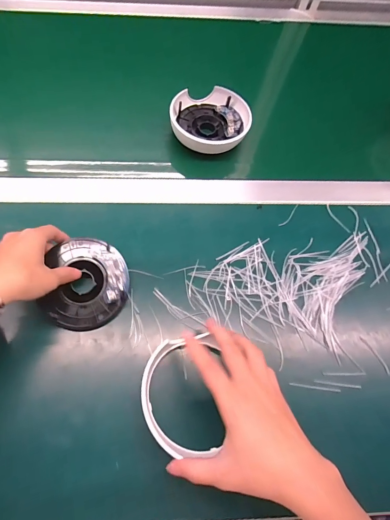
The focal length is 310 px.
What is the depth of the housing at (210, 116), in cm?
46.3
